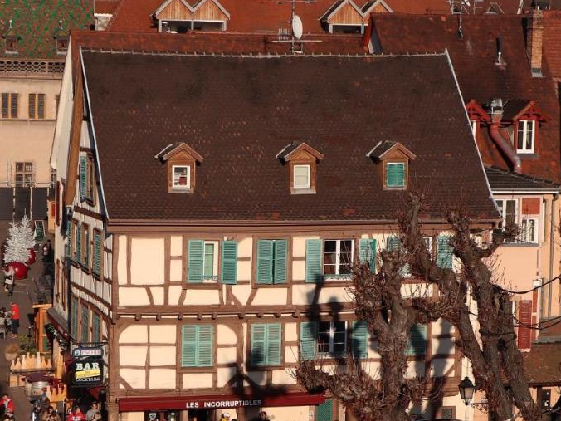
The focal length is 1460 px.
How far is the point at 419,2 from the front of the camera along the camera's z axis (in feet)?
206

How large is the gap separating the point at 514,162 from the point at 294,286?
37.1 ft

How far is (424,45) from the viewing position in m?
49.1

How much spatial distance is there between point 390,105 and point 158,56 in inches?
257

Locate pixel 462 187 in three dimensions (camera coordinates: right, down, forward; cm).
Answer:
(485, -62, 3874)

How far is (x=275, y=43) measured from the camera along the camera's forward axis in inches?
2034

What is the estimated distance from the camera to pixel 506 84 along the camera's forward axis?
4775 centimetres

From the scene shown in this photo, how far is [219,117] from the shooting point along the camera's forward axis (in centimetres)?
3883

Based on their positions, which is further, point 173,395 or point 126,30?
point 126,30

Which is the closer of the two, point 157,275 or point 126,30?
point 157,275

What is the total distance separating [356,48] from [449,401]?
17066 mm

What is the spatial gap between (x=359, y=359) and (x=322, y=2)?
2635 centimetres

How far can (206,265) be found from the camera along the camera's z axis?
121 feet

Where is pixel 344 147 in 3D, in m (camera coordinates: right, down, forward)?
(1.72, -1.69, 38.99)

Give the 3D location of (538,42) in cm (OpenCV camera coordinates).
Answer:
(863, -561, 4864)

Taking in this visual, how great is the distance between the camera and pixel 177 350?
121 ft

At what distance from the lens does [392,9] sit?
61.5 metres

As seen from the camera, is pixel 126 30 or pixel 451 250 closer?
pixel 451 250

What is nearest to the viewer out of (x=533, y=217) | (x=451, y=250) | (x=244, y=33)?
(x=451, y=250)

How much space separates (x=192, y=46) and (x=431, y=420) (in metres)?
17.8

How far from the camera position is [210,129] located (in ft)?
126

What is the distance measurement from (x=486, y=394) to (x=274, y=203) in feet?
38.0

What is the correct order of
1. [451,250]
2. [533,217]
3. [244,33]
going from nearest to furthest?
1. [451,250]
2. [533,217]
3. [244,33]
